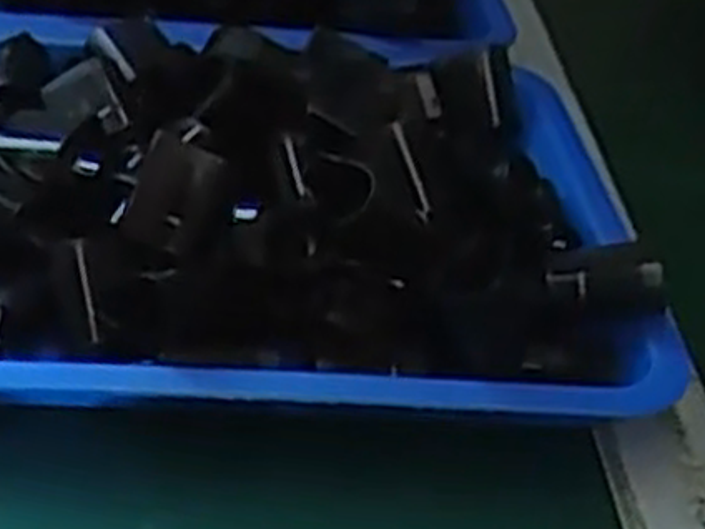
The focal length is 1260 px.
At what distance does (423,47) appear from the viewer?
2.203ft

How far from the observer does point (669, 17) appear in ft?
3.49

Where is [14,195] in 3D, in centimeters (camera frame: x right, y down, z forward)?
(-13.1, -2.7, 48.2)

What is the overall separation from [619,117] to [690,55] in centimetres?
7.7

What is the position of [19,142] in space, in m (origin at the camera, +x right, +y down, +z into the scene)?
(-0.138, -0.051, 0.516)

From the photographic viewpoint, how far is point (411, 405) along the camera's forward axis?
44.8 centimetres

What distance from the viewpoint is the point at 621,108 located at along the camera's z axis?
3.735 feet

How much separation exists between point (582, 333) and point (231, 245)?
13.7cm

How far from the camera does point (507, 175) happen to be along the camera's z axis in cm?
55.7

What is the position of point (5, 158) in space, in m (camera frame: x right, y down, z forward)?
(-0.141, -0.044, 0.507)

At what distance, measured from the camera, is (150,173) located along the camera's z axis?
1.597ft

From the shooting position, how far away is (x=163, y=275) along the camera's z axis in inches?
17.65

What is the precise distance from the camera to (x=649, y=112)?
3.750 ft

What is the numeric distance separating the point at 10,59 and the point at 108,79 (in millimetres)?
59

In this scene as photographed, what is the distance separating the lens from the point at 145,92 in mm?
562
